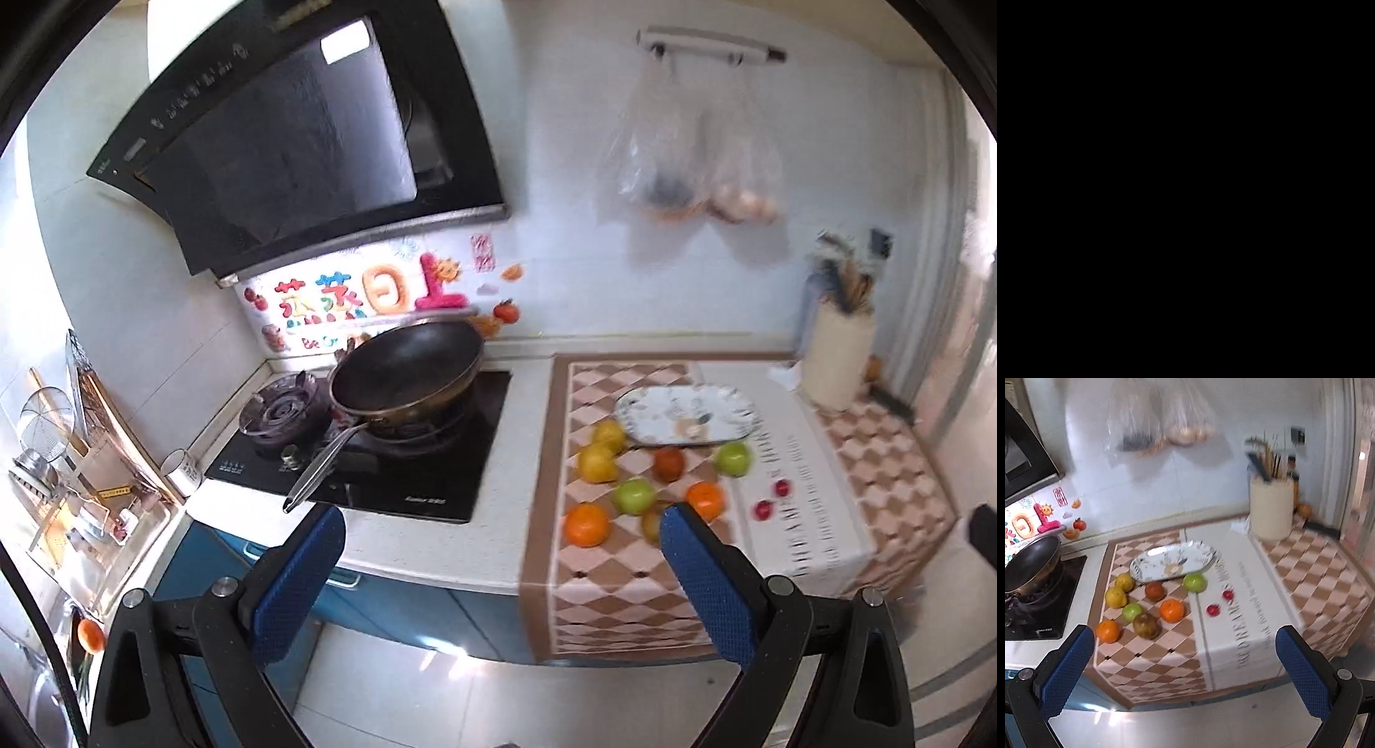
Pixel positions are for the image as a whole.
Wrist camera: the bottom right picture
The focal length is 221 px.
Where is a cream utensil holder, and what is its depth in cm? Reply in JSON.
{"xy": [1271, 511], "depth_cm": 65.7}
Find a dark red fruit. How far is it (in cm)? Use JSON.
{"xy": [1155, 591], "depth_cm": 60.9}
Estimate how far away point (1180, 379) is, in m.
0.503
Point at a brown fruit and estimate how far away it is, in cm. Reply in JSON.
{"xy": [1145, 625], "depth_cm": 51.7}
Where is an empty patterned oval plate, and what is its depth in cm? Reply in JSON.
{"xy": [1150, 571], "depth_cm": 72.2}
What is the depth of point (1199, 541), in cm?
76.3
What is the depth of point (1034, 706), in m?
0.049
